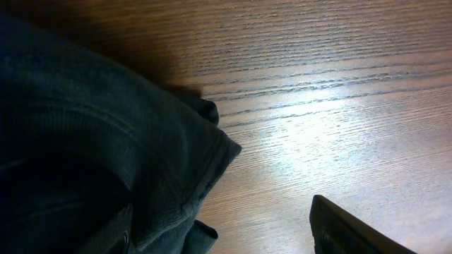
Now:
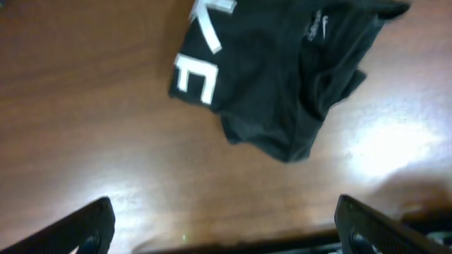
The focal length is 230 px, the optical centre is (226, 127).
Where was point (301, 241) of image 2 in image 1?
out of view
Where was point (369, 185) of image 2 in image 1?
out of view
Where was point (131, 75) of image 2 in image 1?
out of view
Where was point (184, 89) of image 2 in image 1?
out of view
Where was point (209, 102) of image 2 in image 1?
out of view
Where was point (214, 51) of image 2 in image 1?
out of view
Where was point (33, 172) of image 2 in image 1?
out of view
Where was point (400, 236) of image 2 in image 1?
on the gripper
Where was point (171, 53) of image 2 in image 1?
out of view
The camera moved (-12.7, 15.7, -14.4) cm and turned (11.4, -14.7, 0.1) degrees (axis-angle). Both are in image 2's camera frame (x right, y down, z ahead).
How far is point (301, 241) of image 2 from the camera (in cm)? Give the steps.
Same point in image 1: out of view, so can't triangulate
Depth ≈ 39.2 cm
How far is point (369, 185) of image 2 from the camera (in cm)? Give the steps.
Same point in image 1: out of view, so can't triangulate
Depth ≈ 35.8 cm
